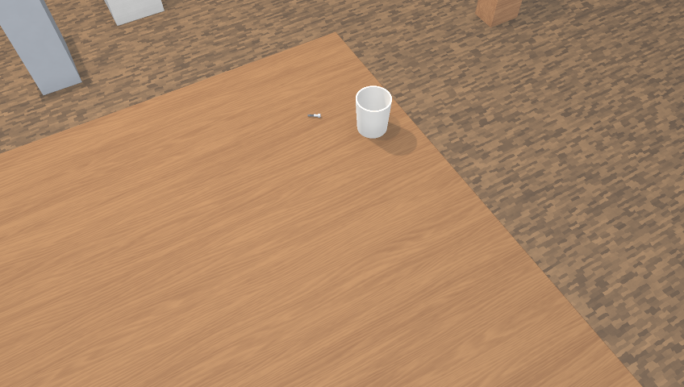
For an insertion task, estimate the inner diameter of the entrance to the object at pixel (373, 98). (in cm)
6 centimetres

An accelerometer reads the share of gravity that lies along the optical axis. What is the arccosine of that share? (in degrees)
36 degrees

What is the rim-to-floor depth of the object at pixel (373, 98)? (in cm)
8 centimetres

